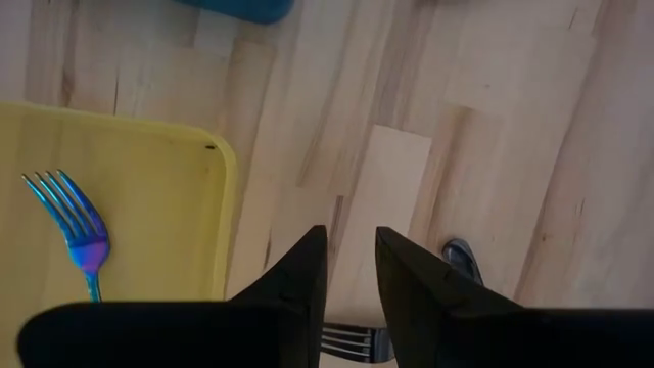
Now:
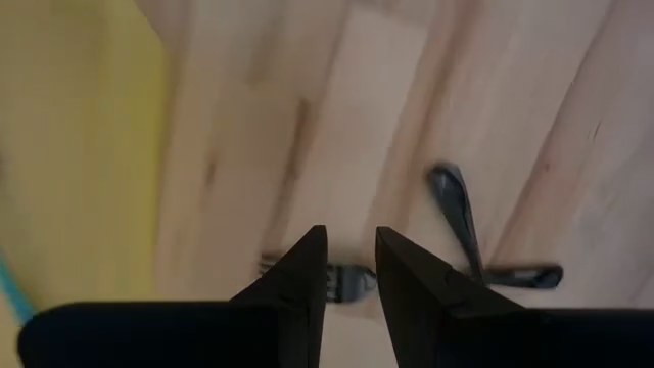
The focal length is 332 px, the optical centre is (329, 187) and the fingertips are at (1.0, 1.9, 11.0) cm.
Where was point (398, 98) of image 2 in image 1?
[412, 191]
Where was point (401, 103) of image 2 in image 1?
[414, 195]
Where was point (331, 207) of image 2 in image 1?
[362, 276]
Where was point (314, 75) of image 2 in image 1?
[347, 177]
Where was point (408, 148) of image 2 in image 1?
[422, 229]
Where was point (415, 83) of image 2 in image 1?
[425, 179]
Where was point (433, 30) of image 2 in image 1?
[436, 139]
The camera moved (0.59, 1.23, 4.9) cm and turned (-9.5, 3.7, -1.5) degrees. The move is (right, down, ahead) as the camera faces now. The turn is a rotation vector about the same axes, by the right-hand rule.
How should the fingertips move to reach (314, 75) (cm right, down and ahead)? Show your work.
In image 1: (347, 177)
Lens distortion: small
Without the rotation = (347, 177) rotated by (9.5, -3.7, 1.5) degrees = (327, 121)
Parallax in y = 121 - 75 = 46 px
Pixels from centre = 121 - 187 = -66 px
Depth = (focal length × move down - pixels from centre × move ahead) / parallax = (332 × 1.23 - (-66) × 4.9) / 46 = (408.36 - (-323.4)) / 46 = 731.76 / 46 = 15.9 cm
Right of the camera = (x - centre x) × depth / focal length = (314 - 329) × 15.9 / 332 = -0.7 cm
Down from the camera = (y - centre y) × depth / focal length = (75 - 187) × 15.9 / 332 = -5.4 cm
From the fingertips = (right, down, depth) - fingertips = (-0.7, -5.4, 15.9) - (1.0, 1.9, 11.0) = (-1.7, -7.3, 4.9) cm
Between the fingers? no
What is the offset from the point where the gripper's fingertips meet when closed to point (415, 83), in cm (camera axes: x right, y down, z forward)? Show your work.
In image 1: (425, 179)
Lens distortion: small
Without the rotation = (425, 179) rotated by (9.5, -3.7, 1.5) degrees = (404, 126)
Parallax in y = 126 - 83 = 43 px
Pixels from centre = 126 - 187 = -61 px
Depth = (focal length × move down - pixels from centre × move ahead) / parallax = (332 × 1.23 - (-61) × 4.9) / 43 = (408.36 - (-298.9)) / 43 = 707.26 / 43 = 16.4 cm
Right of the camera = (x - centre x) × depth / focal length = (415 - 329) × 16.4 / 332 = 4.2 cm
Down from the camera = (y - centre y) × depth / focal length = (83 - 187) × 16.4 / 332 = -5.1 cm
From the fingertips = (right, down, depth) - fingertips = (4.2, -5.1, 16.4) - (1.0, 1.9, 11.0) = (3.2, -7.0, 5.4) cm
Between the fingers? no
